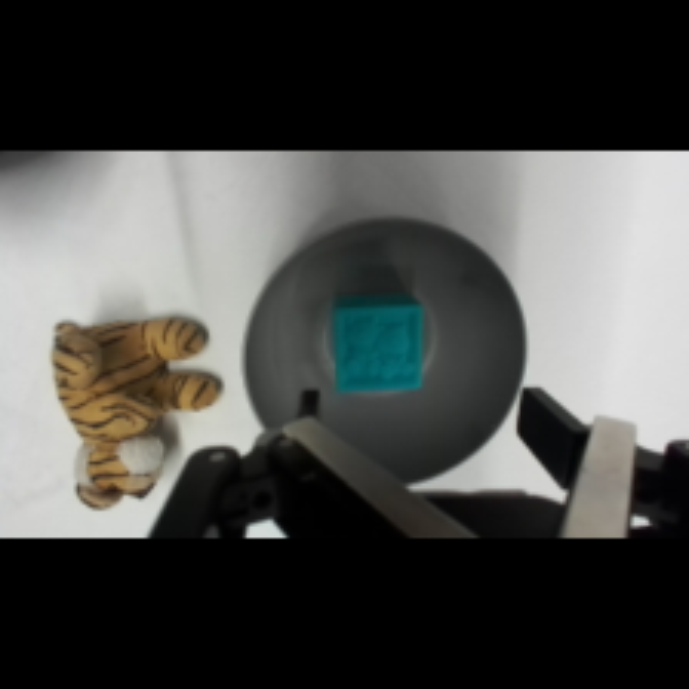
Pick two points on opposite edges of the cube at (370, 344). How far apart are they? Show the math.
Physical span ≈ 5.5 cm
Endpoints: (333, 344), (422, 344)
Span in pixels = 422 − 333 = 89 px
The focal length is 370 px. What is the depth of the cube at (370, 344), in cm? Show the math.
Distance from the camera = focal length × physical span ÷ span in pixels = 370 × 5.5 ÷ 89 = 22.9 cm
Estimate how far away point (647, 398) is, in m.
0.306
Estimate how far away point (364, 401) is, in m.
0.292
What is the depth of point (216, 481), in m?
0.092
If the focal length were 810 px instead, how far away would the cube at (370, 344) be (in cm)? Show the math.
Distance from the camera = focal length × physical span ÷ span in pixels = 810 × 5.5 ÷ 89 = 50.1 cm
